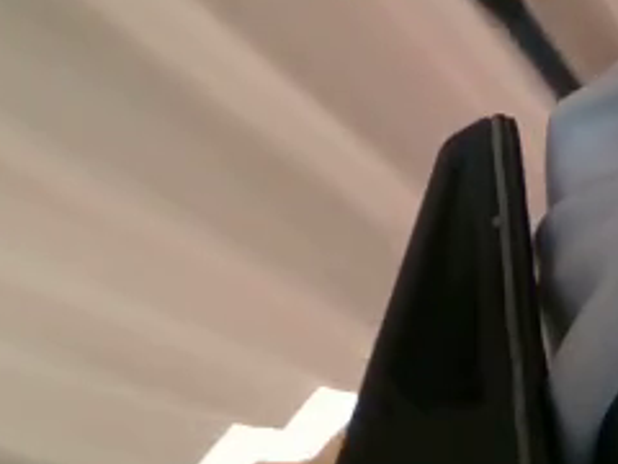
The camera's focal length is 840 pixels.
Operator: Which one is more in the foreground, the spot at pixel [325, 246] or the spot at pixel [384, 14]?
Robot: the spot at pixel [384, 14]
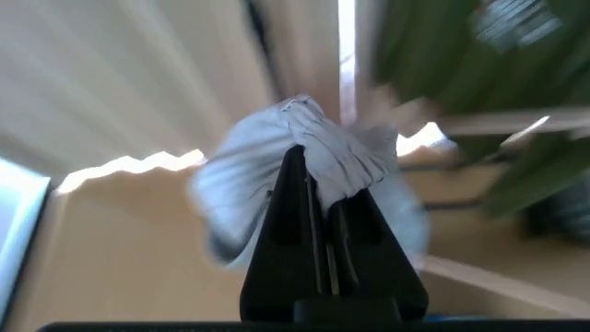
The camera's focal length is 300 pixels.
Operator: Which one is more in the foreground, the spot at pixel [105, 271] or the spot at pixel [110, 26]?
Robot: the spot at pixel [110, 26]
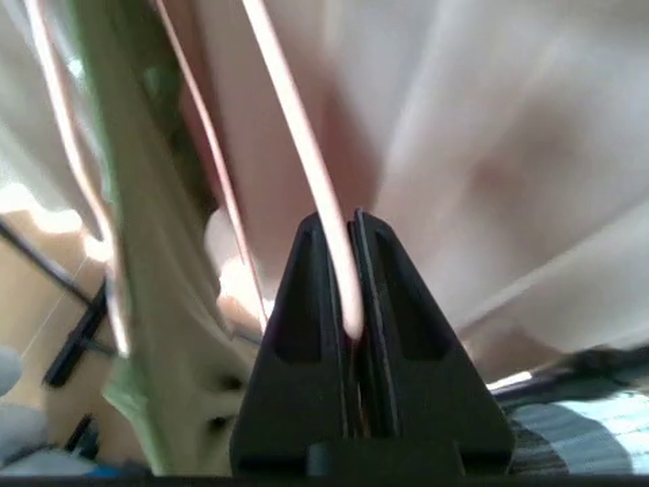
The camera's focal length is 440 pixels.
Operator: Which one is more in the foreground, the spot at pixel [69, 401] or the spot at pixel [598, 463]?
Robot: the spot at pixel [598, 463]
